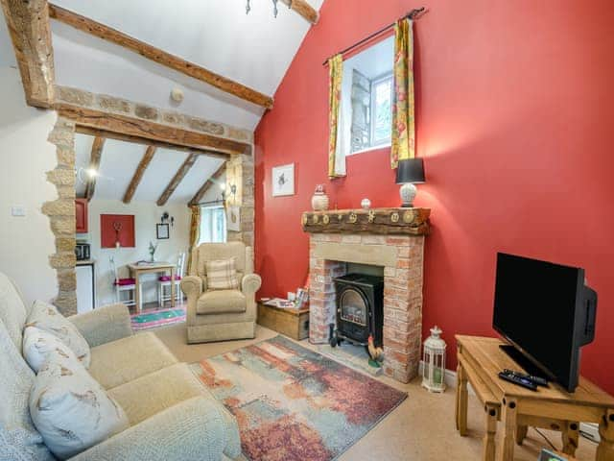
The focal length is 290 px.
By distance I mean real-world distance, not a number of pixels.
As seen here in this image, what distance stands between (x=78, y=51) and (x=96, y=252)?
3.83 meters

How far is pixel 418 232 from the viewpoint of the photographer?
231 cm

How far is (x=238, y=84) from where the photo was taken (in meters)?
3.59

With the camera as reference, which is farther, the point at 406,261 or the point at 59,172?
the point at 59,172

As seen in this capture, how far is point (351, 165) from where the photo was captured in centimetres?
304

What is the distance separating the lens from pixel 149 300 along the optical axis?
18.5 feet

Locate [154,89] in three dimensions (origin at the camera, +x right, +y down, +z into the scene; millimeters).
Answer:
(-1744, -1612, 3330)

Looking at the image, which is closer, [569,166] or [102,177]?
[569,166]

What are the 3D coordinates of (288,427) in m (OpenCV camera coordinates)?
(-0.12, 1.22, 1.80)

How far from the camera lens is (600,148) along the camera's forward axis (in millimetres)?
1702

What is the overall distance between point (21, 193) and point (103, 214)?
10.1 ft

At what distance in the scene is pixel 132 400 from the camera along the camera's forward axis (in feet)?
4.34

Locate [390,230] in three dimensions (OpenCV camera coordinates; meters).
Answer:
(0.70, 0.00, 2.43)

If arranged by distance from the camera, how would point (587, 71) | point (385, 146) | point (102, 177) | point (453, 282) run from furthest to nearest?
1. point (102, 177)
2. point (385, 146)
3. point (453, 282)
4. point (587, 71)

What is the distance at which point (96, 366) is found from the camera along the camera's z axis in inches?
65.2

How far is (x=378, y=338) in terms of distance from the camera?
8.91ft

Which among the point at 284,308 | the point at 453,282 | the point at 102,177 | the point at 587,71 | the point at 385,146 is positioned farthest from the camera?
the point at 102,177

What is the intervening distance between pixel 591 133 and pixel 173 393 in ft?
8.82

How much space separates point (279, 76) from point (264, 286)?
2.88m

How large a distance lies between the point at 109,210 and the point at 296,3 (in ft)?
16.2

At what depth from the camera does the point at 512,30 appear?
6.65 feet

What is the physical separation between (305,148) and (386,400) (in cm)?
273

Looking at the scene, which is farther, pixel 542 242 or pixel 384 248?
pixel 384 248
